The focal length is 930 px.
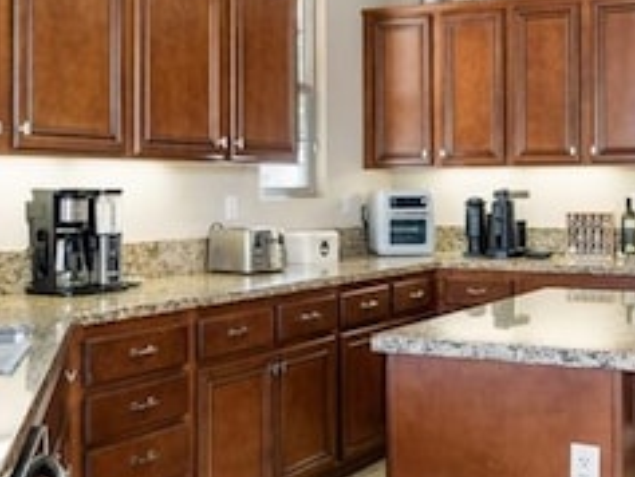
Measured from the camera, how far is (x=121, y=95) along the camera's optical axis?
3530 millimetres

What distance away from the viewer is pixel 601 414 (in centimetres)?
209

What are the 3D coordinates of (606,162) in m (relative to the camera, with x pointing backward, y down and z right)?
(-4.58, -0.39, 1.47)

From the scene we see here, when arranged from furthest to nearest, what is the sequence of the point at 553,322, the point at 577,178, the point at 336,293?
the point at 577,178 > the point at 336,293 > the point at 553,322

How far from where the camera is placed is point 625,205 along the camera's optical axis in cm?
483

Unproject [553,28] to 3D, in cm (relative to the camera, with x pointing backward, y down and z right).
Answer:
(-469, -110, 123)

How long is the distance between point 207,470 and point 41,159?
129cm

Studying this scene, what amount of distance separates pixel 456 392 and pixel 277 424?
159 centimetres

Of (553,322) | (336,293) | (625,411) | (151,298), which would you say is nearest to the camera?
(625,411)

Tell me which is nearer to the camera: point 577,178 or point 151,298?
point 151,298

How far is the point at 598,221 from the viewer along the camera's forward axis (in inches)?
193

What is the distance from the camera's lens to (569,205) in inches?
198

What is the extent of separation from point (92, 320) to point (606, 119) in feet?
9.16

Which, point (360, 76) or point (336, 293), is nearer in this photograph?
point (336, 293)

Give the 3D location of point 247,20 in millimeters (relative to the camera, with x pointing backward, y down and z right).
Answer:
(-4125, -957, -292)

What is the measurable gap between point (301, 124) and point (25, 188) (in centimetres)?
176

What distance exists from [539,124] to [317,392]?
1.85 m

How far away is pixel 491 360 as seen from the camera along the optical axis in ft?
7.32

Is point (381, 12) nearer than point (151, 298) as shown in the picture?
No

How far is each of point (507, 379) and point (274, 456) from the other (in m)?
1.75

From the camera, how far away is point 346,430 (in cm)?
419

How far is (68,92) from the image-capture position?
334 centimetres

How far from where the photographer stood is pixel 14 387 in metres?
1.95
